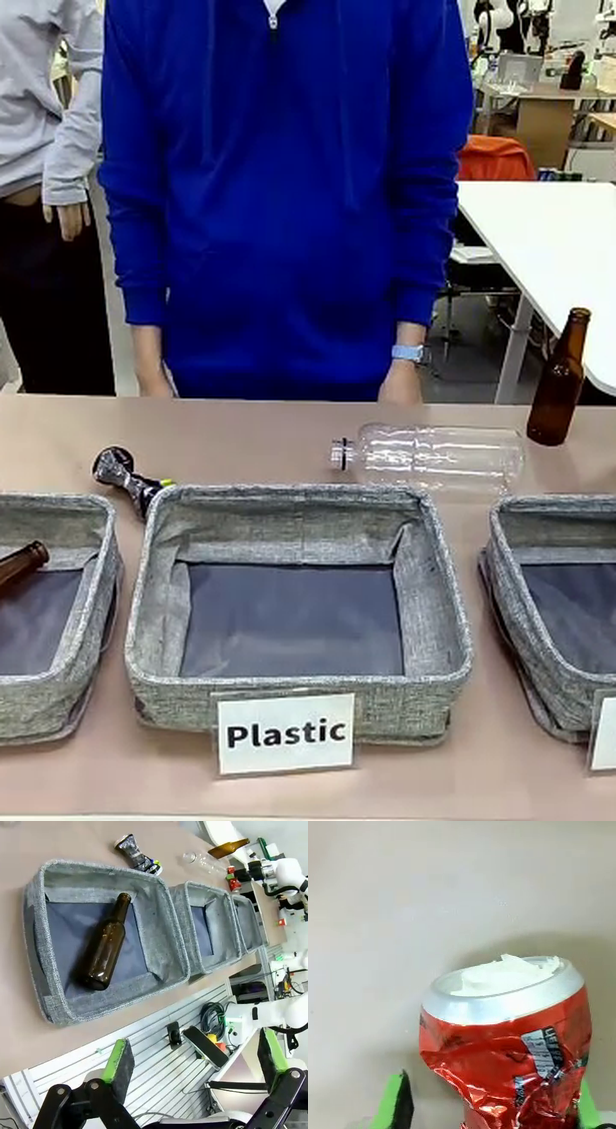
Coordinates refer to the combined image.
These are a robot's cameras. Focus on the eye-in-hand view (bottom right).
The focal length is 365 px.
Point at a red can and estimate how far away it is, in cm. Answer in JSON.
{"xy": [505, 1076], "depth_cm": 10.1}
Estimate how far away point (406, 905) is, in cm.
14.1
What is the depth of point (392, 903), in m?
0.141
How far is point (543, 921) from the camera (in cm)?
13.5
